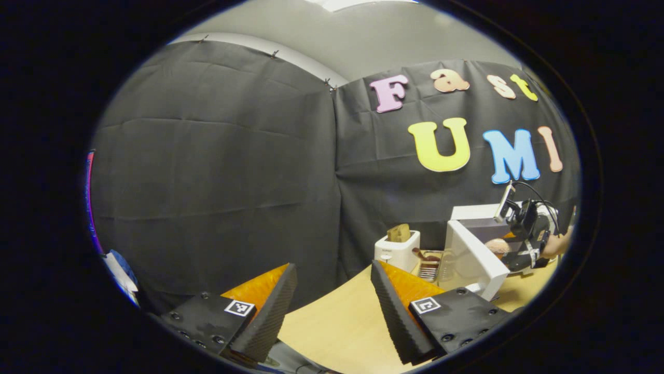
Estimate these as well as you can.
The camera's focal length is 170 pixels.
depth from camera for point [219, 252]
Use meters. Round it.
0.52 m
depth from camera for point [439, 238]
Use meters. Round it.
0.71 m
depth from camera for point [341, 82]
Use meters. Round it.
2.33 m
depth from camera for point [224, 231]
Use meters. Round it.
0.55 m
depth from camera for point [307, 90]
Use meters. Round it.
1.01 m
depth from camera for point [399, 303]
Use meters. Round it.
0.07 m
